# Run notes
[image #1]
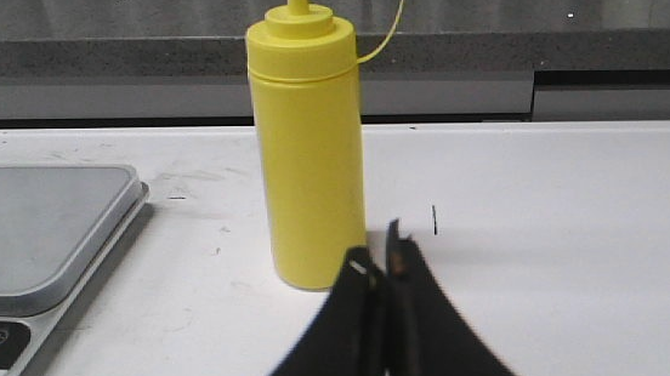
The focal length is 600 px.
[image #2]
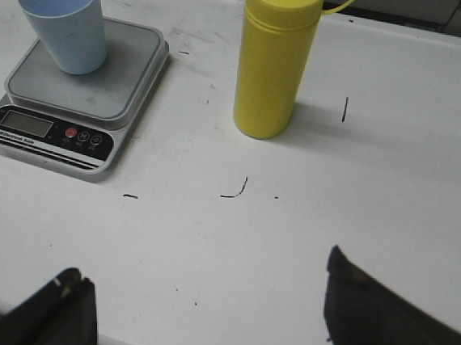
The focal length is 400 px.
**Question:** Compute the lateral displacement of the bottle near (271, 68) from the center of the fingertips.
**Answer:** 56 mm right.

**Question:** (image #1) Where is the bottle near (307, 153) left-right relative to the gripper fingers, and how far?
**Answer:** 41 mm left.

